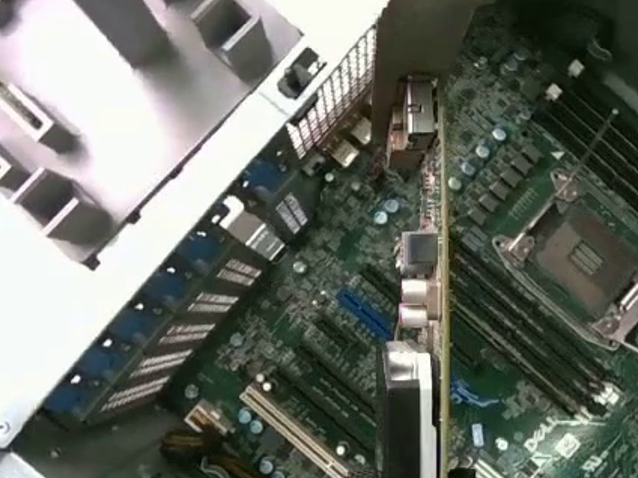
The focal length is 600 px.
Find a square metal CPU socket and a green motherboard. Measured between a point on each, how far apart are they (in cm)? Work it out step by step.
Square metal CPU socket: at (583, 254), depth ≈ 36.9 cm
Green motherboard: at (583, 436), depth ≈ 36.8 cm
Difference across the image ≈ 11.3 cm
Depth difference = 36.9 − 36.8 = 0.1 cm
Straight-line distance = √(difference across the image² + depth difference²) = √(11.3² + 0.1²) = 11.3 cm
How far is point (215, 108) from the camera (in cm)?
38.1
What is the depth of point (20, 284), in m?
0.376
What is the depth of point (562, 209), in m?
0.368
